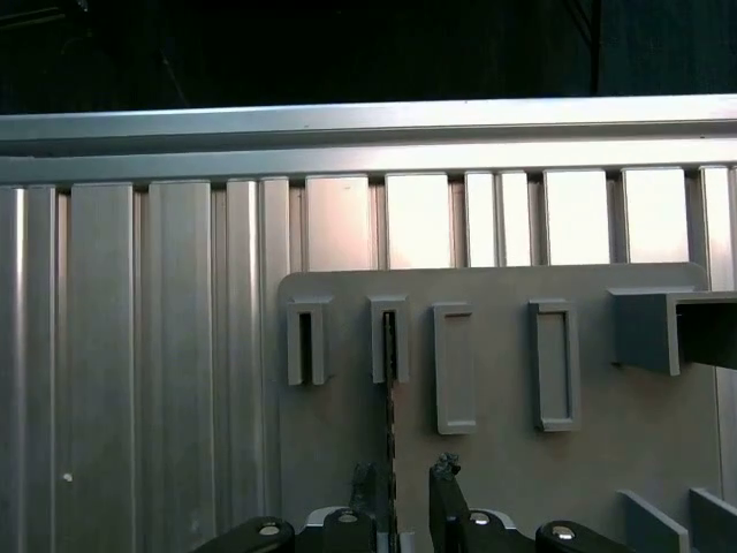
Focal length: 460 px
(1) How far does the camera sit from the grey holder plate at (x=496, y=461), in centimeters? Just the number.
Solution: 21.5
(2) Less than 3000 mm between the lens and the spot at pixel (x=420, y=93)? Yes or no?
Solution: Yes
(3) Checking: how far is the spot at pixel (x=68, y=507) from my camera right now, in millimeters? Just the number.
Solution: 222
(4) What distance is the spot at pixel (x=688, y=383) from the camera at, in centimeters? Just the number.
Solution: 21.7
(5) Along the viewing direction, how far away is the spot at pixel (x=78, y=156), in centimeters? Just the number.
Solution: 23.3
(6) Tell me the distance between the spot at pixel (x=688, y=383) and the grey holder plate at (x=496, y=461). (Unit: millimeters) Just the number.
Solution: 100
